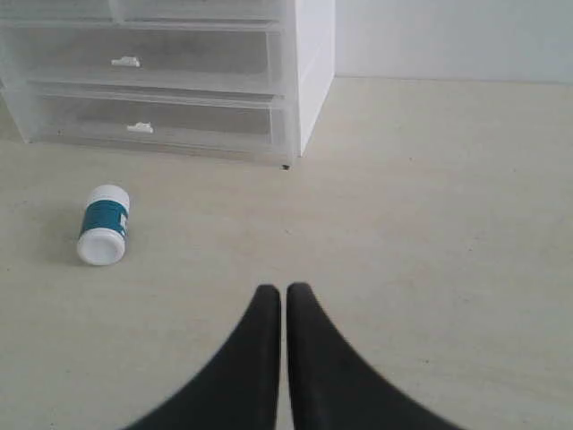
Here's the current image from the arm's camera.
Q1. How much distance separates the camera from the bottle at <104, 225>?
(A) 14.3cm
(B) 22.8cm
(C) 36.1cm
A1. (C) 36.1cm

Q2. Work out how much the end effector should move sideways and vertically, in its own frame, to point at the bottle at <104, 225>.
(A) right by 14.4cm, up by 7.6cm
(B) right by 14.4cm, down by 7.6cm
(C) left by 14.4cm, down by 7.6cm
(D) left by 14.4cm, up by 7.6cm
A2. (C) left by 14.4cm, down by 7.6cm

